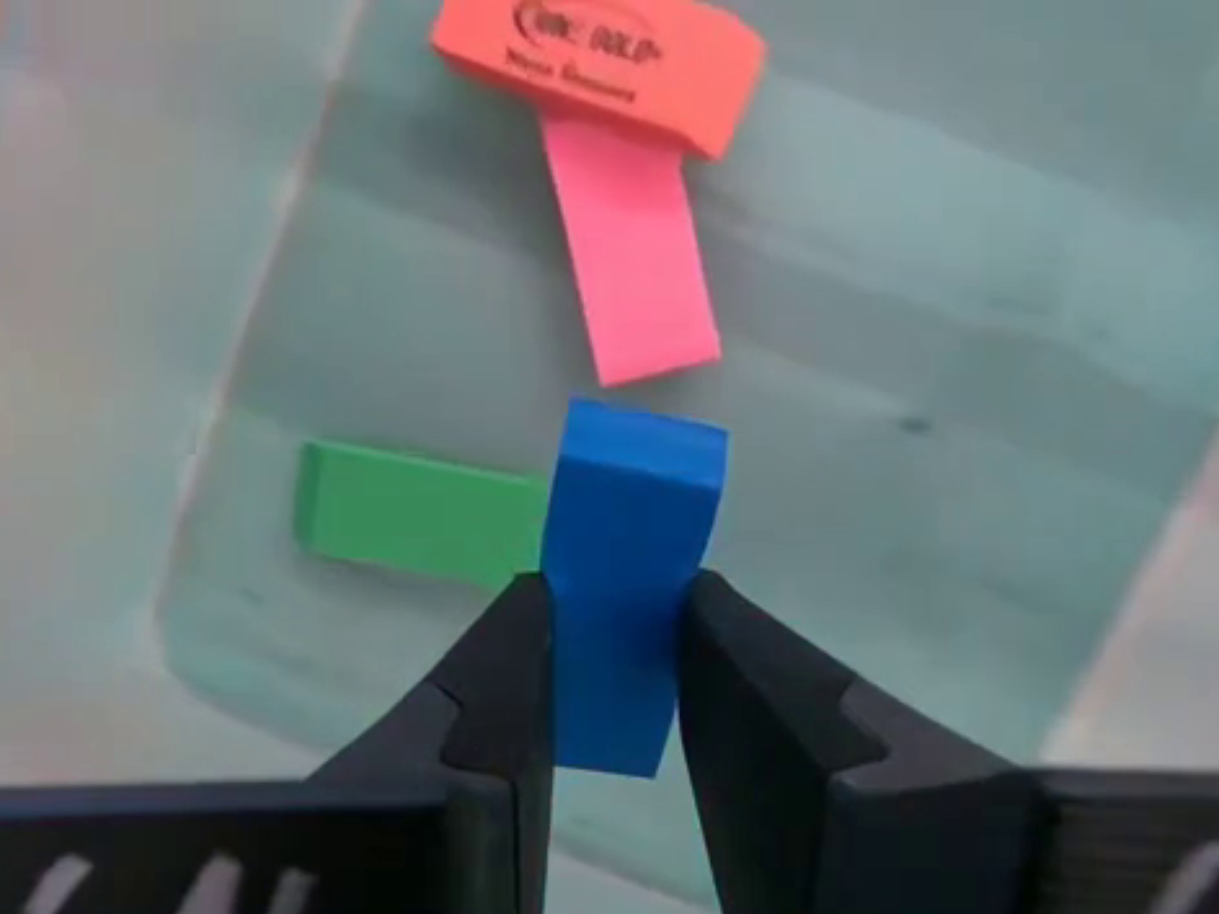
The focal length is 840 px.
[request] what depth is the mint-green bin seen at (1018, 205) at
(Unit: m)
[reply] About 0.142 m from the camera.
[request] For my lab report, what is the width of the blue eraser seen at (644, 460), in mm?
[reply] Maybe 16 mm.
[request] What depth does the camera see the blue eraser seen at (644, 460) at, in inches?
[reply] About 3.6 in from the camera.
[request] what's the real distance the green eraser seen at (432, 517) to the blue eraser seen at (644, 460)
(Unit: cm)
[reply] ~6.5 cm
